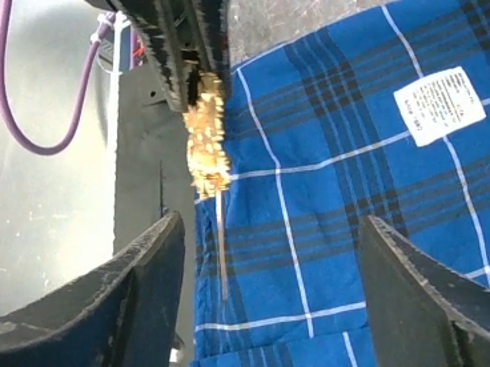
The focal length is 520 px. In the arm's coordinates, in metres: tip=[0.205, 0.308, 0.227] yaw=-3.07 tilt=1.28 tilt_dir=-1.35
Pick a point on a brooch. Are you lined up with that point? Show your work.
Brooch: pixel (205, 134)
Where the gripper would land if it went straight down: (420, 304)
Gap right in the picture ≈ -0.009 m
Gap up in the picture ≈ 0.024 m
Picture right, in the arm's axes = (cos(yaw), sin(yaw)) = (cos(-3.07), sin(-3.07)) = (-0.997, -0.072)
Picture up, in the arm's axes = (-sin(yaw), cos(yaw)) = (0.072, -0.997)
Move = gap right * picture right + gap up * picture up = -0.009 * (-0.997, -0.072) + 0.024 * (0.072, -0.997) = (0.011, -0.023) m
New position = tip + move = (0.205, 0.308) + (0.011, -0.023) = (0.216, 0.285) m
Length of the move = sqrt(0.011^2 + (-0.023)^2) = 0.025 m
Lined up (within 0.02 m)? 0.025 >= 0.02, so no
